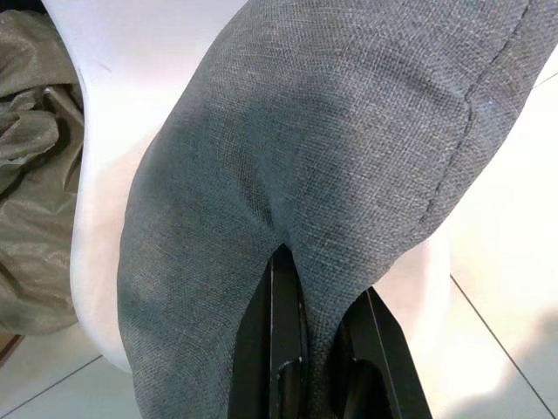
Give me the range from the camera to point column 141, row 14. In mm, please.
418 millimeters
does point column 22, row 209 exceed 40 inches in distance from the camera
no
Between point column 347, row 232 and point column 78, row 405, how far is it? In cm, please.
101.5 centimeters
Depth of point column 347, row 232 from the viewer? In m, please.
0.075 meters
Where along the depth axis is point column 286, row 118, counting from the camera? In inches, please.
3.8 inches
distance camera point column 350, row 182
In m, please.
0.077 meters
